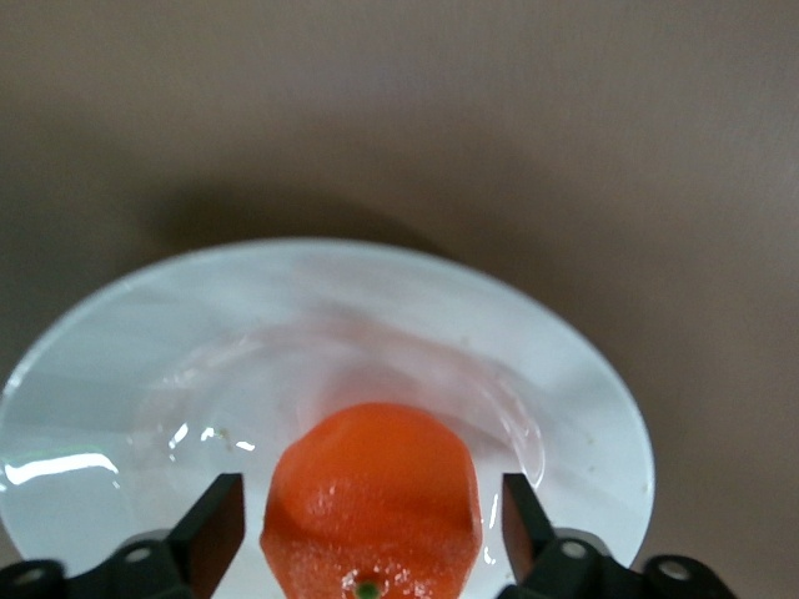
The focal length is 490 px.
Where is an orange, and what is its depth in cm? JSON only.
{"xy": [372, 501], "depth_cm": 13.4}
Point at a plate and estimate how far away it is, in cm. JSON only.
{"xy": [151, 363], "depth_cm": 15.5}
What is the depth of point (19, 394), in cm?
14.8
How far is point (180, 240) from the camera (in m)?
0.15
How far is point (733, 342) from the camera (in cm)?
17.5
